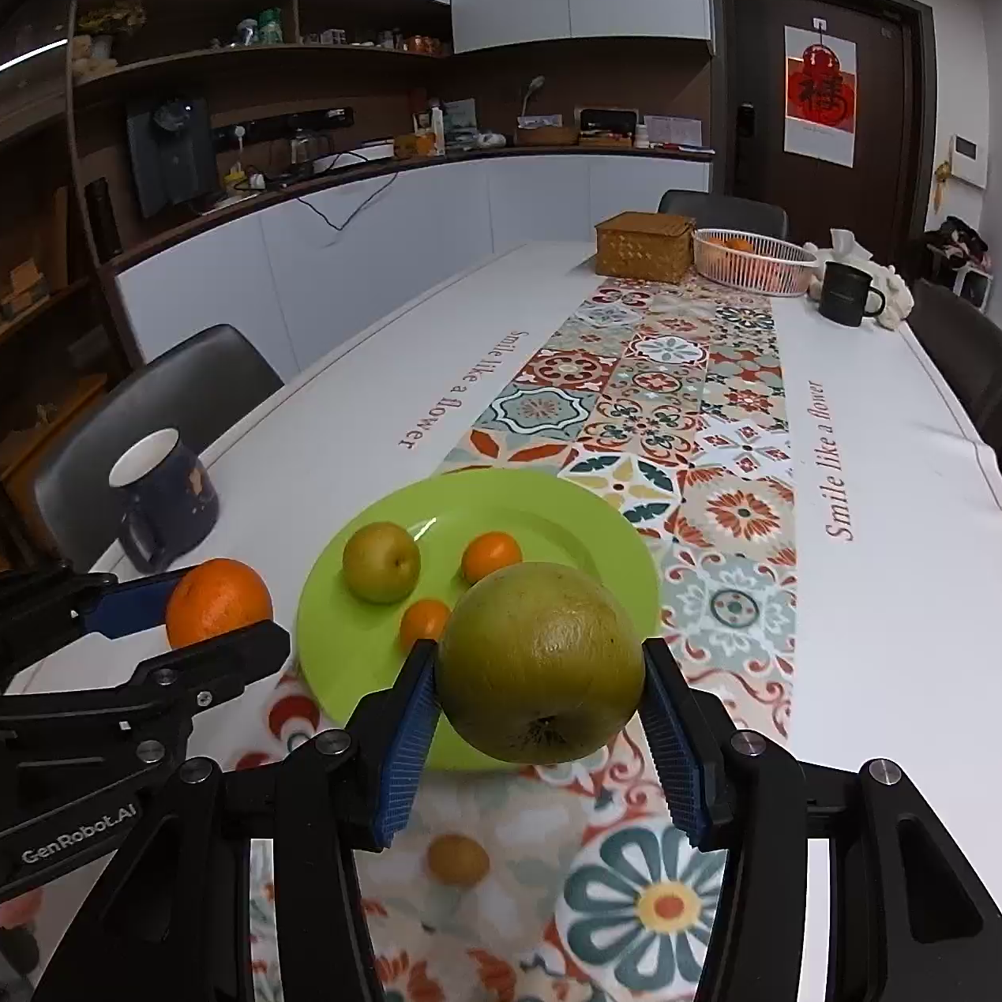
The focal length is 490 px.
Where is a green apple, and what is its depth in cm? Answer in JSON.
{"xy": [538, 665], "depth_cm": 9.7}
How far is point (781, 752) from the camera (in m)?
0.07
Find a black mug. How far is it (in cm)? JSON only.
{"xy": [846, 287], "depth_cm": 62.0}
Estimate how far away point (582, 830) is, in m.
0.20
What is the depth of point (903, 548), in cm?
30.8
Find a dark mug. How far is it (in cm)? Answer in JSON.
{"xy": [161, 479], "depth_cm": 29.7}
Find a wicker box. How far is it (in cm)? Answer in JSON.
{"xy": [639, 244], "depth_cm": 73.6}
